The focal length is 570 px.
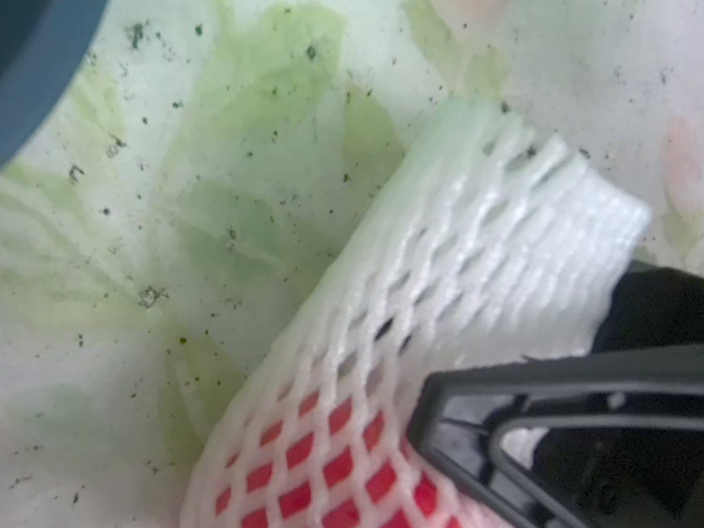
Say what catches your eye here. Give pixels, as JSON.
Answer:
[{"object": "net", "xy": [486, 241]}]

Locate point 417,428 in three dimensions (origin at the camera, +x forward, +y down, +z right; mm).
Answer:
(111, 30, 11)

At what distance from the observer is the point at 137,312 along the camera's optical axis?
0.13 meters

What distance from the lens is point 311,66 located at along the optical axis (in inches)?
6.54

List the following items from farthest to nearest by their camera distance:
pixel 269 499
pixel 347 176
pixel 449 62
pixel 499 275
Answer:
pixel 449 62
pixel 347 176
pixel 499 275
pixel 269 499

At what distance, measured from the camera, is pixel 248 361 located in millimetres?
150

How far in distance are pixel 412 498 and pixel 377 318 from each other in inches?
1.37

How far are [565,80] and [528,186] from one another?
0.407ft

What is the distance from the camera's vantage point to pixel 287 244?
0.16 meters

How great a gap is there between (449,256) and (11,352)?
0.320 ft

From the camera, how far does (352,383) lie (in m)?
0.12

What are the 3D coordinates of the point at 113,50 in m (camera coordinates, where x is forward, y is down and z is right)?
(0.127, -0.046, -0.055)

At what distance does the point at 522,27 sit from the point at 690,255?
15.3 cm

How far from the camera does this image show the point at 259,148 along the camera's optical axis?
0.503 ft

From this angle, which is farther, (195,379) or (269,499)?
(195,379)

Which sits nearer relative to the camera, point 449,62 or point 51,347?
point 51,347

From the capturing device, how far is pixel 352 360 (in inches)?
4.81

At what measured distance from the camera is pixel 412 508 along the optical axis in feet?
0.36
